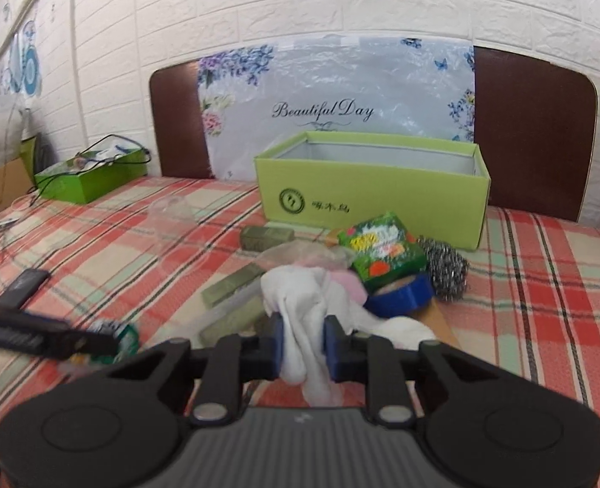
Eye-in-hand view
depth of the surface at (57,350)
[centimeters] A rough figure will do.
Approx. 13 cm.
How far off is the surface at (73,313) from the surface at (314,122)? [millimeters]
Approx. 446 mm.
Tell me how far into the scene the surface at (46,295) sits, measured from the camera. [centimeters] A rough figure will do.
Approx. 31 cm.
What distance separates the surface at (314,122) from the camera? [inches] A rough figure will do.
Approx. 19 in.
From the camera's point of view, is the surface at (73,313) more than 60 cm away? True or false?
False.
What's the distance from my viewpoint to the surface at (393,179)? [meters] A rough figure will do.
Approx. 0.32 m.
